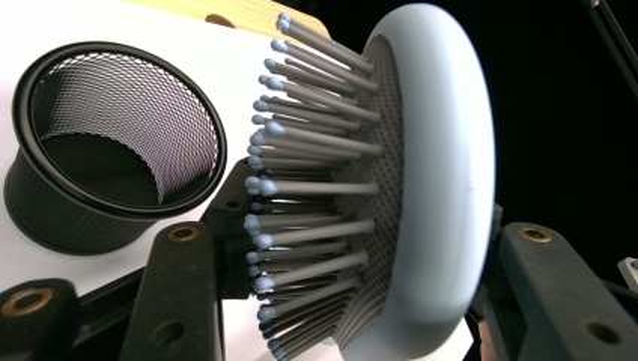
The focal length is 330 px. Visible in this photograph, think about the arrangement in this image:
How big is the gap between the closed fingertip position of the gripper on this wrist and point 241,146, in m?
0.231

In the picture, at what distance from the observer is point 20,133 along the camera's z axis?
4.72 inches

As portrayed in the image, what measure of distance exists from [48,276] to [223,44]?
0.272m

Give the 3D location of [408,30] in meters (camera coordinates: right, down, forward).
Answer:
(0.020, -0.032, 0.071)

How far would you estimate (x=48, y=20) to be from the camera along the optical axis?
0.235 m

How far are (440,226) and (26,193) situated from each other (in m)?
0.196

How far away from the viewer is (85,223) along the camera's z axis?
0.520 ft

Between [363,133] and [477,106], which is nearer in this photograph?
[477,106]

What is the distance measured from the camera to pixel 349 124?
0.276ft

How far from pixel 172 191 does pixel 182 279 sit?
0.166m

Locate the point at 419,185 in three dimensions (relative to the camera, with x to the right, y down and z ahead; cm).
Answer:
(2.0, 0.1, 6.3)

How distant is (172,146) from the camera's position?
21.2 centimetres

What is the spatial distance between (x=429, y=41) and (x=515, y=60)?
1.122m

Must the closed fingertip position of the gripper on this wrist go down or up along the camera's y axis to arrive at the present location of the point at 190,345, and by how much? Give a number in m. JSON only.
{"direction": "down", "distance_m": 0.017}

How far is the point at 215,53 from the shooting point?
1.128ft

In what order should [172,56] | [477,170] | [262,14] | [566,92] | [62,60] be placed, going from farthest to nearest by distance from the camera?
[566,92] > [262,14] > [172,56] > [62,60] > [477,170]

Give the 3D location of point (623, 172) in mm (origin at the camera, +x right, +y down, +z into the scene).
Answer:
(830, -21, 876)

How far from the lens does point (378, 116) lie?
0.077 m

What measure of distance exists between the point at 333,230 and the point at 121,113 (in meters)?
0.184

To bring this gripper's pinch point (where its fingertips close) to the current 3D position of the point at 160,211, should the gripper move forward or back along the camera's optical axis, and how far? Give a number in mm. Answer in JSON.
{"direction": "forward", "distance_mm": 32}

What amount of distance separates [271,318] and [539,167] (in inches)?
44.95

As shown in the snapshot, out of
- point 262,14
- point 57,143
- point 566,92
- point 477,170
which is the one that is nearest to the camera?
point 477,170

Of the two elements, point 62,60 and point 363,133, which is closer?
point 363,133

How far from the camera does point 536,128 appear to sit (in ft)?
3.188

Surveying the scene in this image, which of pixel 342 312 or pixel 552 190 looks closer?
pixel 342 312

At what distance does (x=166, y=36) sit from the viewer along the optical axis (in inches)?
12.01

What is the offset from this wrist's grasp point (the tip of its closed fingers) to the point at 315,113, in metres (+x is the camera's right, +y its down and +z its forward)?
(-0.011, -0.024, -0.029)
